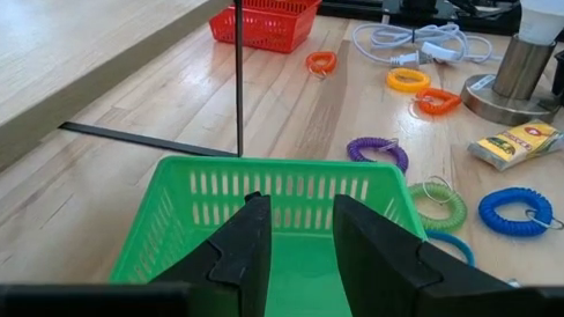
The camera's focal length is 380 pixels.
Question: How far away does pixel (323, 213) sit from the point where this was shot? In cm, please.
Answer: 26.0

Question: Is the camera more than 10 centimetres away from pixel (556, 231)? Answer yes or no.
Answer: yes

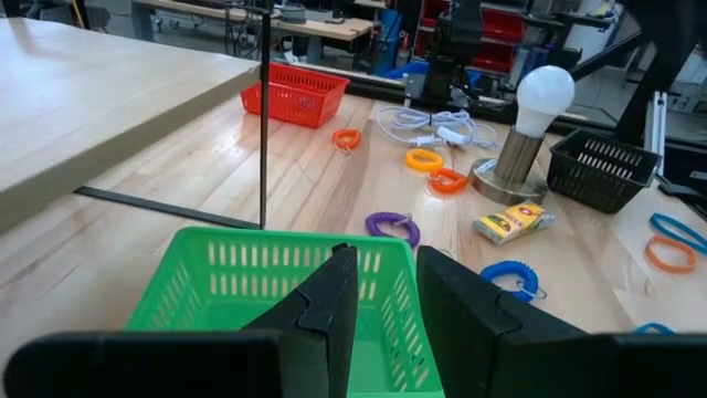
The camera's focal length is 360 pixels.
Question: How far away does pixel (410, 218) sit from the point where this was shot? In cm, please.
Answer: 37.4

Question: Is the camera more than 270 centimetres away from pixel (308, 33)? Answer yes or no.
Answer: no

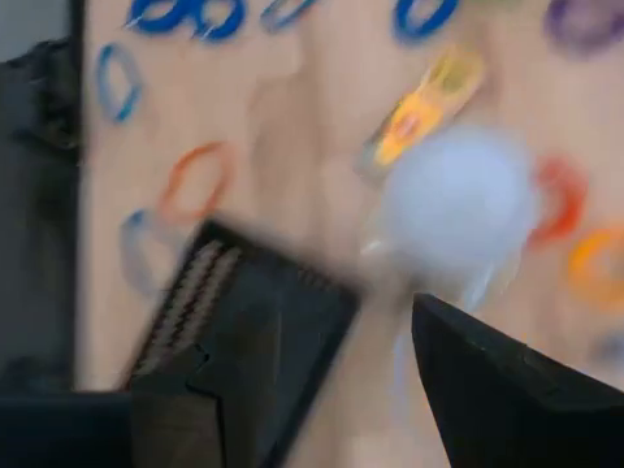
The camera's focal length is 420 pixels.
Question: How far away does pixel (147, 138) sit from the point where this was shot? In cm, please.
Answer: 35.2

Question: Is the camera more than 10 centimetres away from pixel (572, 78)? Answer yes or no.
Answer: yes

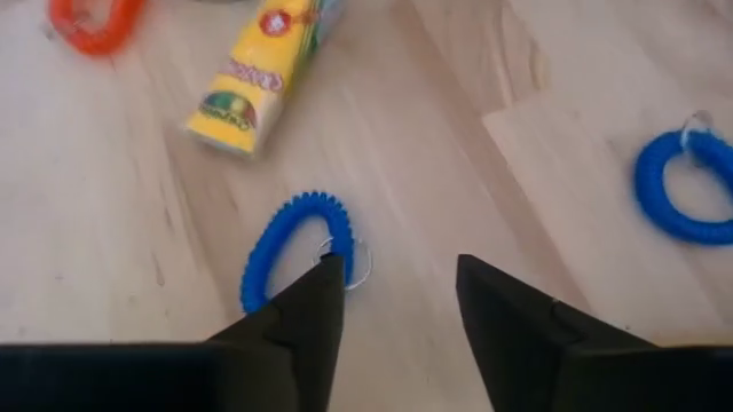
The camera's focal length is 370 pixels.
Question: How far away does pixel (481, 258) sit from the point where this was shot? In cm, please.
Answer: 15.6

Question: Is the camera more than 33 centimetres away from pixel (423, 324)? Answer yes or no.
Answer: no

